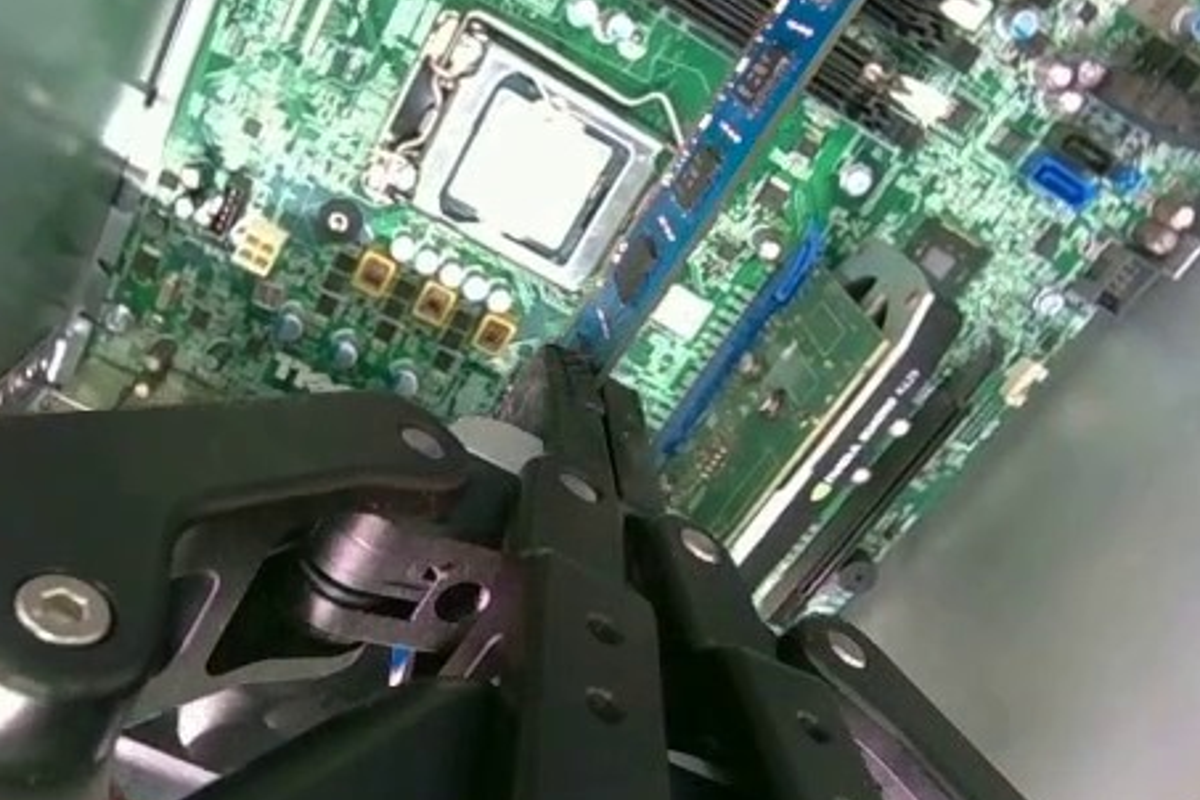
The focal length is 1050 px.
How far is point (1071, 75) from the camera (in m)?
0.254
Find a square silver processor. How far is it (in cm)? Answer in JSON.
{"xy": [533, 165], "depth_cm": 26.9}
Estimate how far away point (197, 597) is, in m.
0.098
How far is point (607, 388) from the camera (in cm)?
16.7
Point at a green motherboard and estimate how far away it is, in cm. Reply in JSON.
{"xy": [451, 72], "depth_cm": 26.2}
